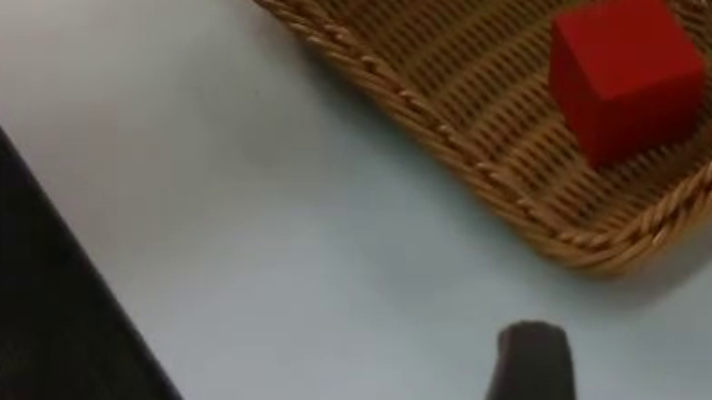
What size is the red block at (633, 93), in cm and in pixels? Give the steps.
True span ≈ 6.7 cm
Edge pixels: (602, 2), (651, 146)
Span in pixels = sqrt((651 - 602)^2 + (146 - 2)^2) = 152 px
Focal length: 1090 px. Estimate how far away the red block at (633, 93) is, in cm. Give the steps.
Depth = focal length * true span / span in pixels = 1090 * 6.7 / 152 = 48.0 cm
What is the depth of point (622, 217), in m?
0.463
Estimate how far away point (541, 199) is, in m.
0.468
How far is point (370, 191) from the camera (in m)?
0.486
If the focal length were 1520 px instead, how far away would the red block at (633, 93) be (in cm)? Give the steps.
Depth = focal length * true span / span in pixels = 1520 * 6.7 / 152 = 67.0 cm
